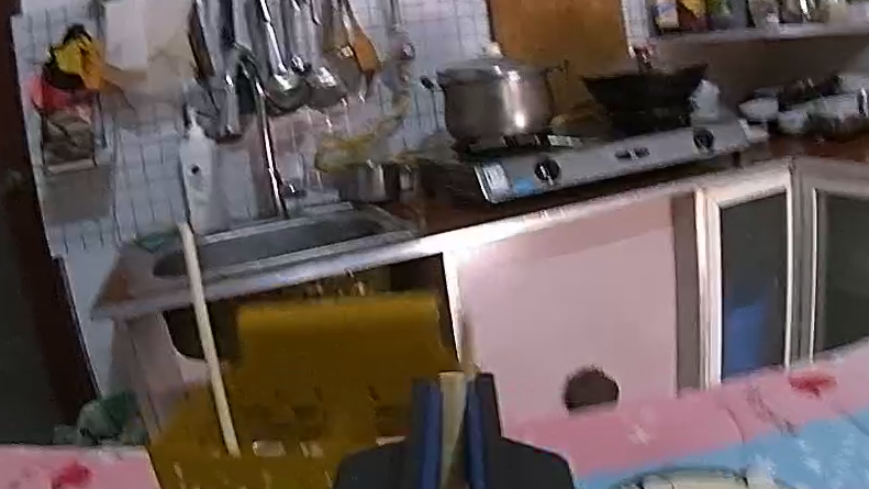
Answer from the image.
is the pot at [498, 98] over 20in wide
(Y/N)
N

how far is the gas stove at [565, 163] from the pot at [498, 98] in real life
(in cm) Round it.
20cm

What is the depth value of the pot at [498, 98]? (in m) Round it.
1.40m

